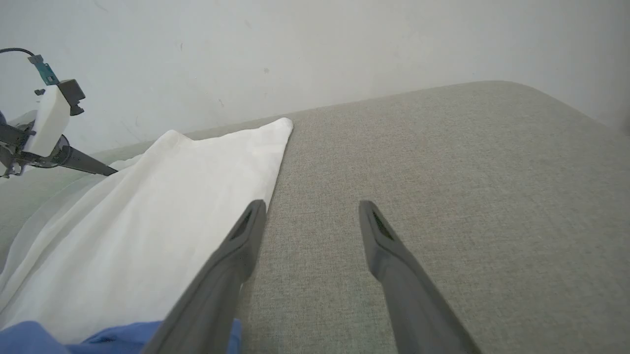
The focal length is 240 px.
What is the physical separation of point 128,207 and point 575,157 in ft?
1.479

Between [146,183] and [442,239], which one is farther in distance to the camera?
[146,183]

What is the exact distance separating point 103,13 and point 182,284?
0.549 m

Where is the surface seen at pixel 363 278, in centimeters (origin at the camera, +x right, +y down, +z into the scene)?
(3.4, 6.9, 16.3)

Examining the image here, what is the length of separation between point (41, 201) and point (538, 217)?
0.574 m

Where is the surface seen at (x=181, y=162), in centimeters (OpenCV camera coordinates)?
(-17.8, -1.9, 32.4)

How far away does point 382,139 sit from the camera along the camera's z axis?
28.3cm

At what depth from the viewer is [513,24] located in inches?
17.78

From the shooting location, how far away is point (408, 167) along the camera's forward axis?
0.236 metres

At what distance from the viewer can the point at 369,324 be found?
0.144 meters

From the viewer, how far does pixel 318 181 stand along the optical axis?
0.793ft

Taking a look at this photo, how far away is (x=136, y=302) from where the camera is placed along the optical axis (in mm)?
177

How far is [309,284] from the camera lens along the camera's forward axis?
166 millimetres

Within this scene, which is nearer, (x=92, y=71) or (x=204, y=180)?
(x=204, y=180)

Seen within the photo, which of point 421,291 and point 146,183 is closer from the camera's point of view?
point 421,291

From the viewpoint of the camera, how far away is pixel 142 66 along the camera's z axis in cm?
50.0

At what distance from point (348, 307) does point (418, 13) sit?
1.674 ft
